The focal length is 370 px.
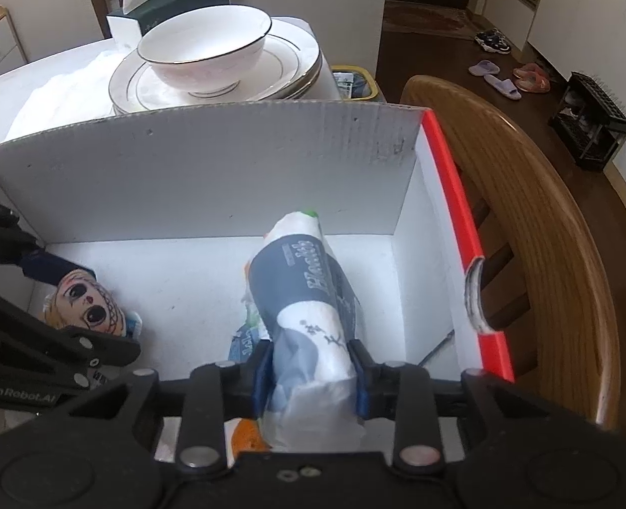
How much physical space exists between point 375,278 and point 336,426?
0.472 ft

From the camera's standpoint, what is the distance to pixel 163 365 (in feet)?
0.68

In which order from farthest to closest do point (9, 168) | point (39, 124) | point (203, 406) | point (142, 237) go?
1. point (39, 124)
2. point (142, 237)
3. point (9, 168)
4. point (203, 406)

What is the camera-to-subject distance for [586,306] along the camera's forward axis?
0.21m

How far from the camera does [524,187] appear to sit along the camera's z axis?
0.919 feet

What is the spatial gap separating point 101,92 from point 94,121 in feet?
0.90

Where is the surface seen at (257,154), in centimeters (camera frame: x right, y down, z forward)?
(-3.0, -5.4, 19.6)

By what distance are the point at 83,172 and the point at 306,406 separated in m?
0.19

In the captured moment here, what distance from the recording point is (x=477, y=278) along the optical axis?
0.419ft

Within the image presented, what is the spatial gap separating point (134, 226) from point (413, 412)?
230 millimetres

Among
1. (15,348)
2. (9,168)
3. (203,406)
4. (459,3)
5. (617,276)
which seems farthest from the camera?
(459,3)

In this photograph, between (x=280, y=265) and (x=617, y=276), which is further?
(x=617, y=276)

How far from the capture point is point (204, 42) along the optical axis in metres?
0.30

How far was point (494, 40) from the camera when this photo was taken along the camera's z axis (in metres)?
1.99

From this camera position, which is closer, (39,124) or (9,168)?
(9,168)

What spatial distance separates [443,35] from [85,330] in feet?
8.55

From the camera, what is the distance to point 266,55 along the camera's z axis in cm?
32.2

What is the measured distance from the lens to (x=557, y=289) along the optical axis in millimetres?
242

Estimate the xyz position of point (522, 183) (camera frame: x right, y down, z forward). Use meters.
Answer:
(0.180, -0.061, 0.282)

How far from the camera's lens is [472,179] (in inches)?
13.67

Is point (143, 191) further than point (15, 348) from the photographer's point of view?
Yes

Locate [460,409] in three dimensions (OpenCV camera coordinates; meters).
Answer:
(0.037, 0.038, 0.082)

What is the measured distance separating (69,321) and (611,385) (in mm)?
325
